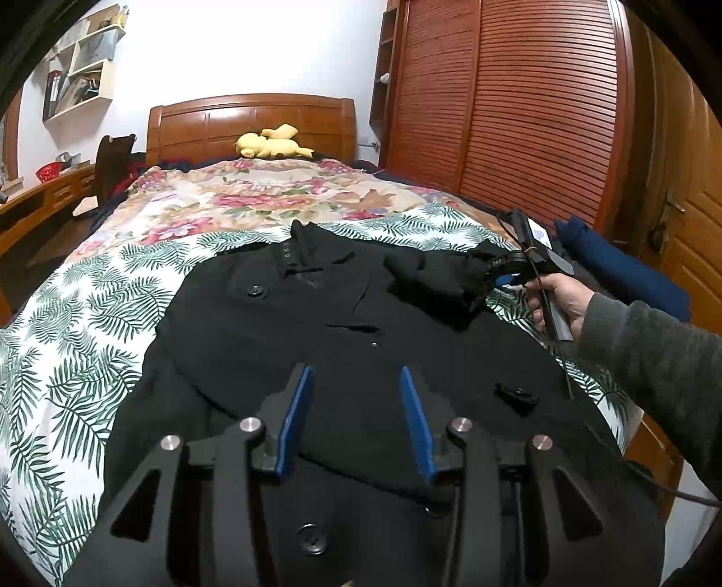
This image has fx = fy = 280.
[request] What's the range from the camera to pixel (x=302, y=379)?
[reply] 0.105 m
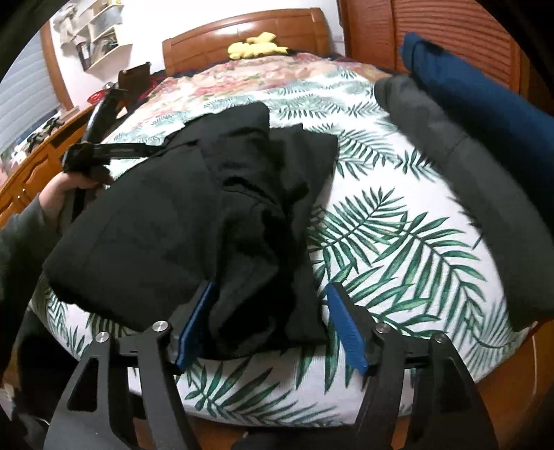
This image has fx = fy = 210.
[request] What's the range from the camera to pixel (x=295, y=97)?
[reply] 0.459 m
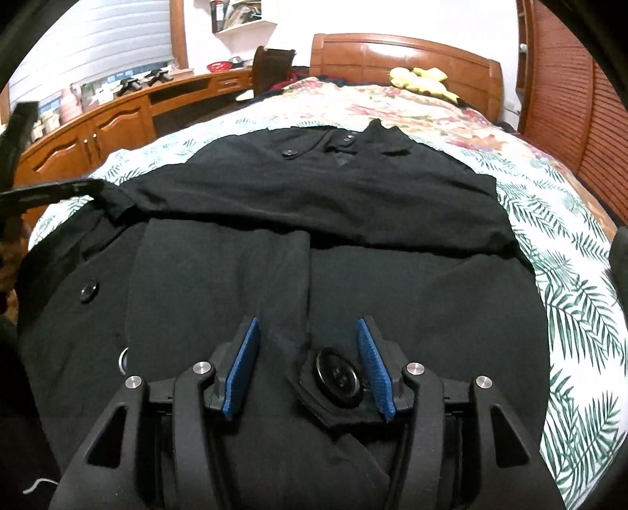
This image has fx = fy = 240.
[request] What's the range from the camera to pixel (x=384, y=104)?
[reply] 1.021 m
